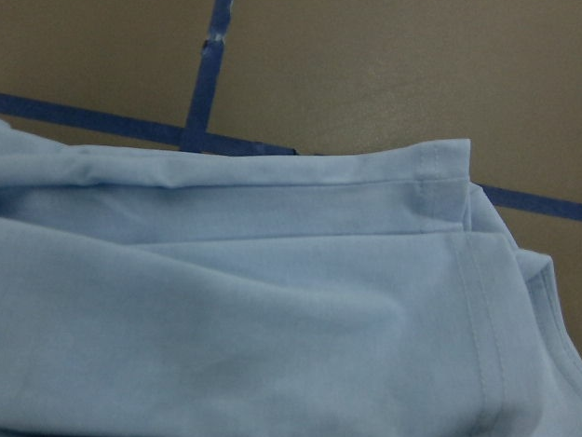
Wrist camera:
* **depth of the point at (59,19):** 214 millimetres.
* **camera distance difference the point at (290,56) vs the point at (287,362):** 32 millimetres.
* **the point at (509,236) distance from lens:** 203 millimetres.
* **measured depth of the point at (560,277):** 206 millimetres.
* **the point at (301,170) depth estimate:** 197 millimetres.
